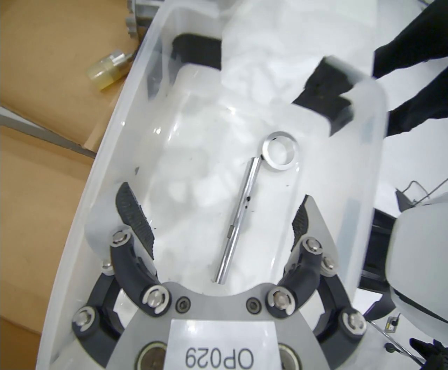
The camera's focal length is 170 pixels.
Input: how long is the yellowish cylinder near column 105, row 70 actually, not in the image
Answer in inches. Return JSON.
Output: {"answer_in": 2.2}
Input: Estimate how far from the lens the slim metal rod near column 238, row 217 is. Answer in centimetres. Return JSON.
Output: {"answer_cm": 20.2}
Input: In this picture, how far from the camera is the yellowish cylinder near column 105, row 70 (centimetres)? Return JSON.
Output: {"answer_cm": 17.1}
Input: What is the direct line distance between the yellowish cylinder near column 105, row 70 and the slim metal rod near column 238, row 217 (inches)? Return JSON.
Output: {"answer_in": 8.7}
